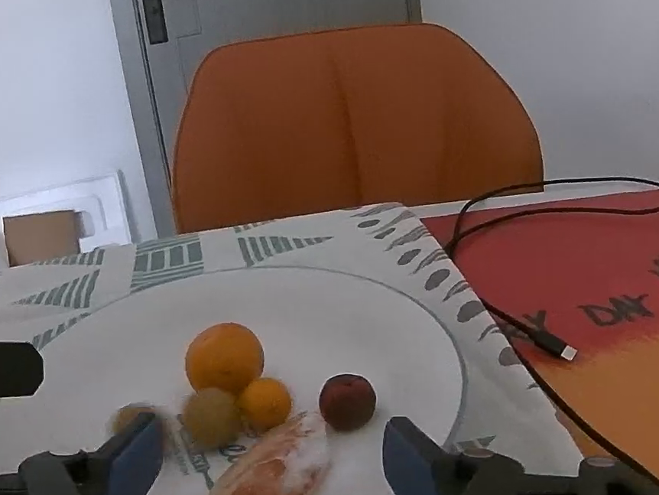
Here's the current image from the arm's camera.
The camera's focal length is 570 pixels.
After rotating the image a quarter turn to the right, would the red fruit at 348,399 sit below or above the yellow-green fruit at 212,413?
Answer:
below
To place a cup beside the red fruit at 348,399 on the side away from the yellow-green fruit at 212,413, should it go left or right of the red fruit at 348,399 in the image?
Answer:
right
